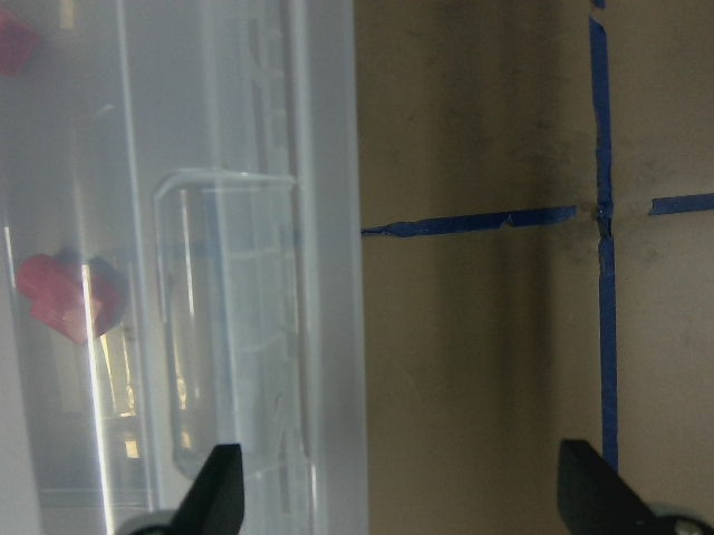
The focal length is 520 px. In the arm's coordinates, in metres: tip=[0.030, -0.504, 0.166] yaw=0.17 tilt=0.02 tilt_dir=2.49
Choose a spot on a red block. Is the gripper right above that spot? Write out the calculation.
Red block: at (11, 55)
Spot straight below the gripper: (383, 338)
Gap right in the picture ≈ -0.216 m
Gap up in the picture ≈ 0.176 m
Picture right, in the arm's axes = (cos(yaw), sin(yaw)) = (cos(0.17), sin(0.17)) = (0.986, 0.169)
Picture up, in the arm's axes = (-sin(yaw), cos(yaw)) = (-0.169, 0.986)
Move = gap right * picture right + gap up * picture up = -0.216 * (0.986, 0.169) + 0.176 * (-0.169, 0.986) = (-0.243, 0.137) m
Target = tip + move = (0.030, -0.504) + (-0.243, 0.137) = (-0.213, -0.367) m
Distance to move = sqrt((-0.243)^2 + 0.137^2) = 0.279 m
Lined up (within 0.02 m)? 0.279 >= 0.02, so no
